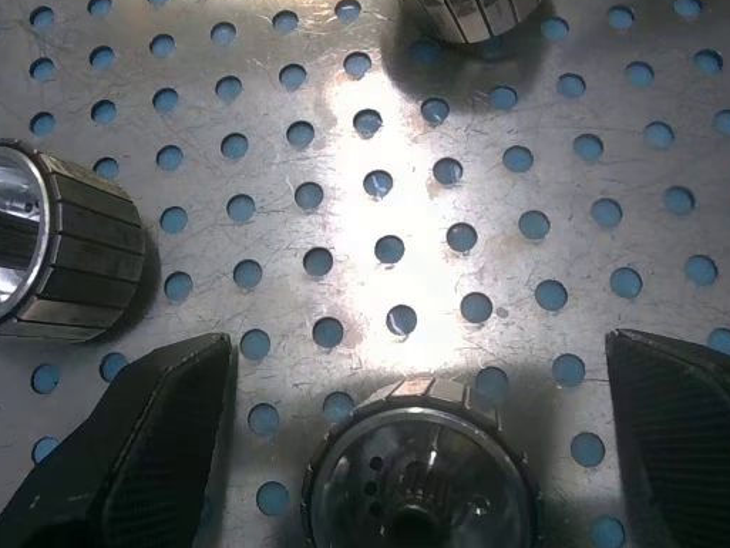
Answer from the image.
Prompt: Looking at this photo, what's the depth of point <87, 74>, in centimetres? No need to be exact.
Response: 13

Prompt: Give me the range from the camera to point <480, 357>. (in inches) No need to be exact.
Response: 4

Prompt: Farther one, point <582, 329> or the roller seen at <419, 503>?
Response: point <582, 329>

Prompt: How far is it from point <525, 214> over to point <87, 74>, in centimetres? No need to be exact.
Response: 10

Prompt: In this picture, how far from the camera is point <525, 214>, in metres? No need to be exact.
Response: 0.11

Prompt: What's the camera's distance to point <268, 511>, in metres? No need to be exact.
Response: 0.10

